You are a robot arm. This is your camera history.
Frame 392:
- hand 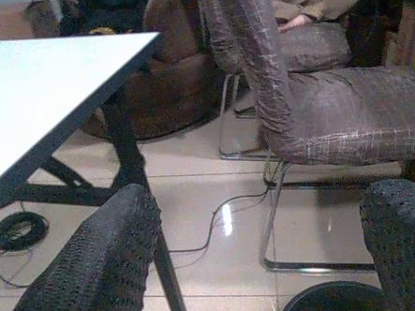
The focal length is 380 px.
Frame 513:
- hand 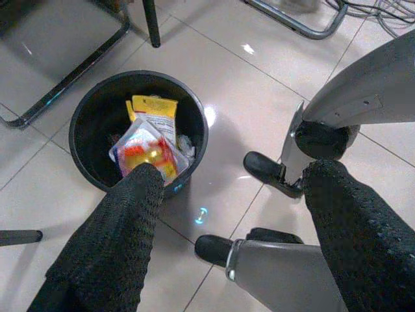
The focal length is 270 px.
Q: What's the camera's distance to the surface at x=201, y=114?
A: approx. 20.9 inches
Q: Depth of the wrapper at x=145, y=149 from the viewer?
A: approx. 21.9 inches
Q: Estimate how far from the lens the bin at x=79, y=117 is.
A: approx. 19.4 inches
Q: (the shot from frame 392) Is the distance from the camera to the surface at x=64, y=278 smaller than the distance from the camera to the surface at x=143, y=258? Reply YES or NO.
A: YES
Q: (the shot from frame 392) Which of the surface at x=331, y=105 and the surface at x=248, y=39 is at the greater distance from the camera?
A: the surface at x=331, y=105
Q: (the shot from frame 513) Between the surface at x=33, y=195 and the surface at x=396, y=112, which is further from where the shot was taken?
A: the surface at x=33, y=195
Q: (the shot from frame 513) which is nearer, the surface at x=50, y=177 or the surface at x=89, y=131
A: the surface at x=89, y=131
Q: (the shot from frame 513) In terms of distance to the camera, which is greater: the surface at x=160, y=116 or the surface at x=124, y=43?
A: the surface at x=124, y=43
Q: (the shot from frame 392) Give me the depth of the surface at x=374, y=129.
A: approx. 31.2 inches
